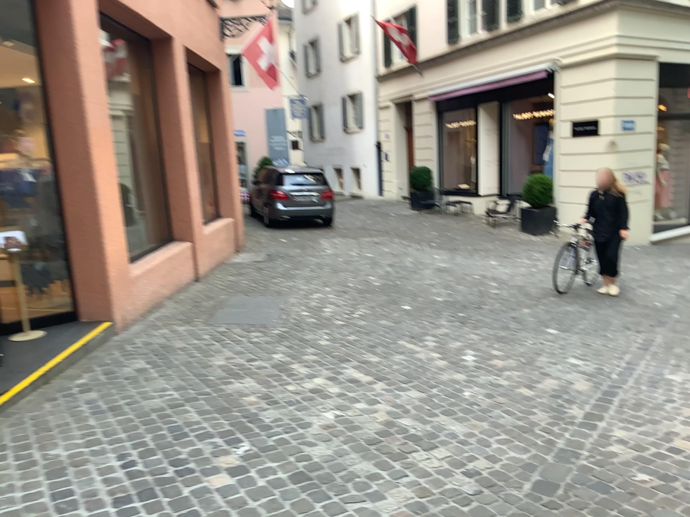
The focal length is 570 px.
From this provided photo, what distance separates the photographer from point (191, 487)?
2.47 meters

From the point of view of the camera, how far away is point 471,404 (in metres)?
3.54

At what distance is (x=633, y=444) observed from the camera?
300cm

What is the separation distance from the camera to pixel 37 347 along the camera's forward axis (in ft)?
13.7

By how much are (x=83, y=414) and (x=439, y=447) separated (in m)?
1.98

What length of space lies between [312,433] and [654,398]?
2.25 meters

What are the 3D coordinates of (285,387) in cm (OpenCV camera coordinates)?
(-35, 84, 372)

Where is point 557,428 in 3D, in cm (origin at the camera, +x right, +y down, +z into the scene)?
(123, 95, 321)

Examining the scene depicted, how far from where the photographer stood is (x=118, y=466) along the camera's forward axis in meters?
2.65

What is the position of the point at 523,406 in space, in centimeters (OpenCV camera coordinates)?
(113, 91, 352)

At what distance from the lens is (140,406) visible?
335 cm

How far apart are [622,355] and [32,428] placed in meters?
4.23

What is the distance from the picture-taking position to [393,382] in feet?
12.7

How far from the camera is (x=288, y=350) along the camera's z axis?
456 centimetres

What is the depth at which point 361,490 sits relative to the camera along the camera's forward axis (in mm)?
2484
